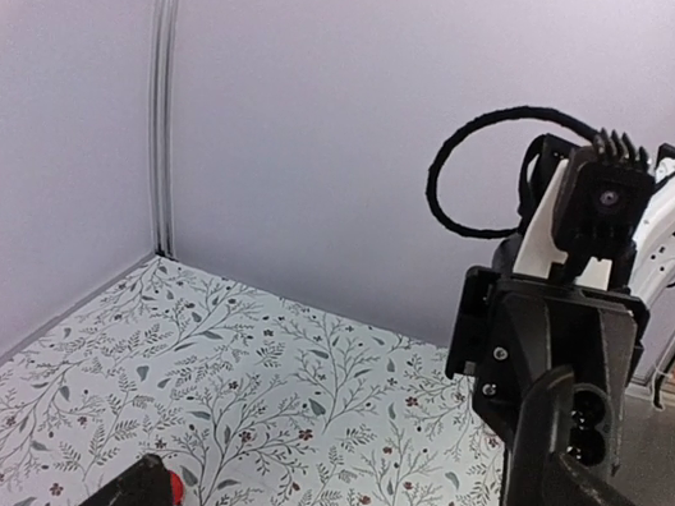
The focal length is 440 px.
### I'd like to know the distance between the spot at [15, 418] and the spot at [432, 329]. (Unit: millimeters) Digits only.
681

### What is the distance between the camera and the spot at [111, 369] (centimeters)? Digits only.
55.2

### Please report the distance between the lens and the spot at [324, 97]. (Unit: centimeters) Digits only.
66.6

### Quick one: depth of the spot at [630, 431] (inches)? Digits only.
21.4

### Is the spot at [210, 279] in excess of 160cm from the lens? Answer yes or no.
no

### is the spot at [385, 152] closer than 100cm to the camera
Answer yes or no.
yes

